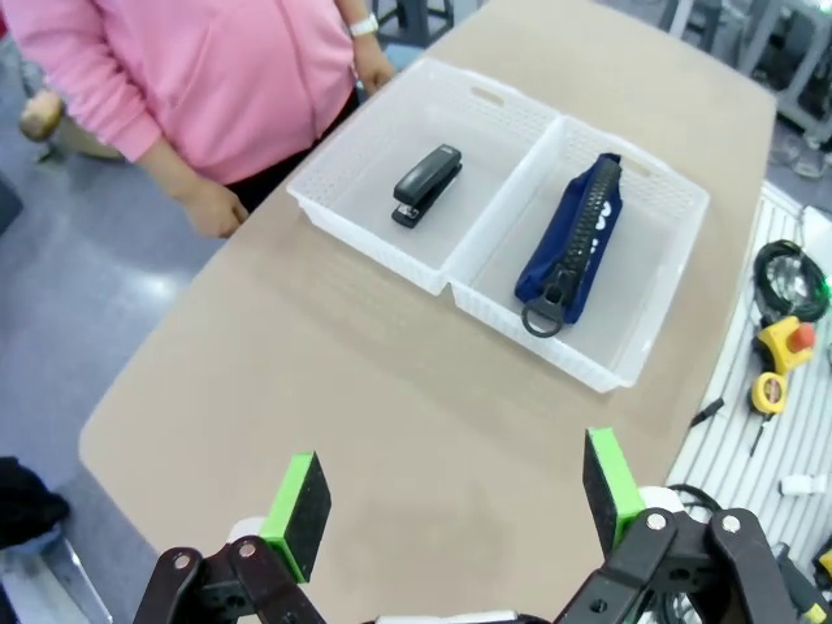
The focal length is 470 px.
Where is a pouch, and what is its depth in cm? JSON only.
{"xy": [572, 243], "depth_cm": 44.2}
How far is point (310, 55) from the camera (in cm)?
62.6
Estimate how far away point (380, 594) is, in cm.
41.1
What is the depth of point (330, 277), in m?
0.552
